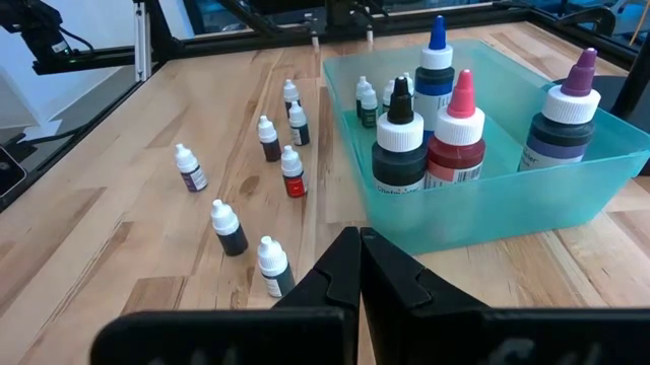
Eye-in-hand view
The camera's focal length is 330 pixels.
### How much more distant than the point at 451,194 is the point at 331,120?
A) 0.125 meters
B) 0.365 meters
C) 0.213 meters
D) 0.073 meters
C

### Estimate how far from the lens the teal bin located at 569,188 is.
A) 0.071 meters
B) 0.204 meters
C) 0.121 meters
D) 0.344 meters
B

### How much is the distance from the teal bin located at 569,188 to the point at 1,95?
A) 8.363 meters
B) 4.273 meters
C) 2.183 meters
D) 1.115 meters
C

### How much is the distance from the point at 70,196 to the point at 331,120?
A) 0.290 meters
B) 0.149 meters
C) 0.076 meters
A

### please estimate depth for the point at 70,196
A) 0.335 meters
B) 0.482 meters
A

